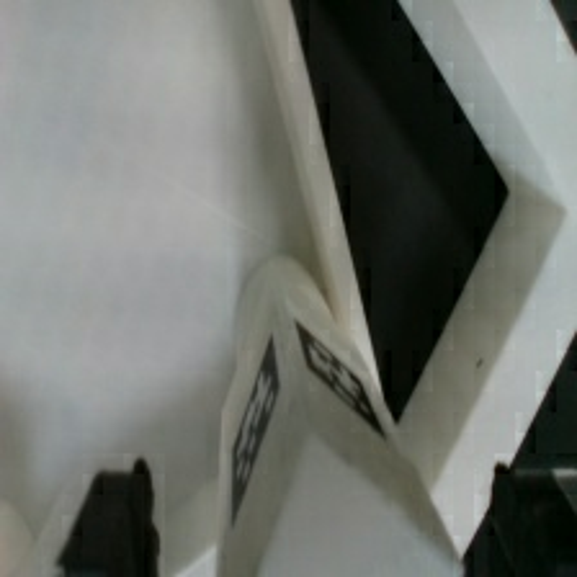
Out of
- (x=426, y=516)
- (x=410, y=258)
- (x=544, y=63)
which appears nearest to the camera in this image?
(x=426, y=516)

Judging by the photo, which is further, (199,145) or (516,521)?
(199,145)

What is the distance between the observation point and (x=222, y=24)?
0.133 metres

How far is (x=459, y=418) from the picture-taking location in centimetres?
14.1

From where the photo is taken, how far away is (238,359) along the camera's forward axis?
141 millimetres

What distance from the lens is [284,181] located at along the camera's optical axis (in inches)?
5.60

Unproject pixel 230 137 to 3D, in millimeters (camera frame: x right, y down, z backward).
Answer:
(-21, -28, -138)

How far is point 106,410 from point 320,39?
0.344 ft

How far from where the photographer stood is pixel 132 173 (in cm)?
13.5

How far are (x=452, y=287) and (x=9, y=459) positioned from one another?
0.166 meters

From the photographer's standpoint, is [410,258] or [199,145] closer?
[199,145]

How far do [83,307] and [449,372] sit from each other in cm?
13.1

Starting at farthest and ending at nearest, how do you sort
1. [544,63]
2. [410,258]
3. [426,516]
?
1. [410,258]
2. [544,63]
3. [426,516]

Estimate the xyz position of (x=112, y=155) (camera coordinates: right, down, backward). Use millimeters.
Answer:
(-59, -24, -134)

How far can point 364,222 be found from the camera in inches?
6.01

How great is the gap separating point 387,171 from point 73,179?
108 mm

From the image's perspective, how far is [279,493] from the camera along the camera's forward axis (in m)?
0.061

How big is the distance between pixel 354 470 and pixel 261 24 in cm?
9.9

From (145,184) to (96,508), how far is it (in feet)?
0.250

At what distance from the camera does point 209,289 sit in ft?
0.473

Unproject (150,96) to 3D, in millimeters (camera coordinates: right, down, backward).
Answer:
(-46, -34, -133)

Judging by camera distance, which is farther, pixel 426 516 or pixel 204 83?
pixel 204 83

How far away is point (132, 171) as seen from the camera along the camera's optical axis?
0.135 metres
